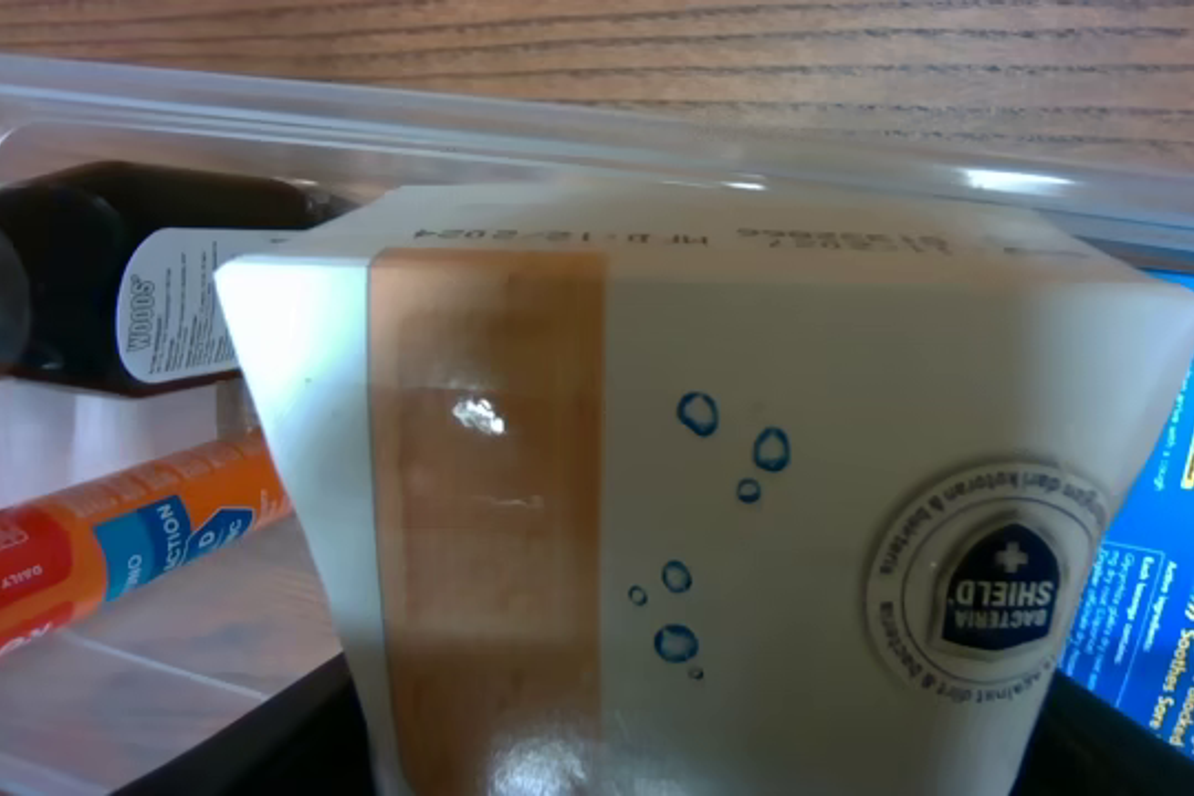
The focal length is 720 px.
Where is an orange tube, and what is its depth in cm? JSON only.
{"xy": [78, 545], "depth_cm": 15.4}
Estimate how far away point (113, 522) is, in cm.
16.2
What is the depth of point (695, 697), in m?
0.064
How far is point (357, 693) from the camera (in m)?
0.073
